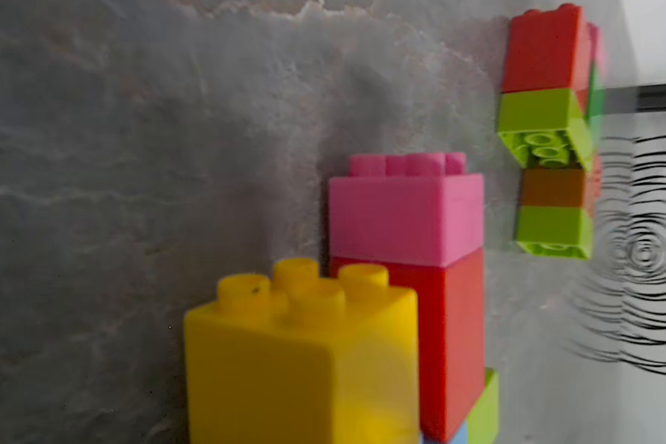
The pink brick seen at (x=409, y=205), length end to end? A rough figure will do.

4 cm.

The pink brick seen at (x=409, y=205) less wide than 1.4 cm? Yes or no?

No.

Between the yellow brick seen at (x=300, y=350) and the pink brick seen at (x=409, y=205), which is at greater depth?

The pink brick.

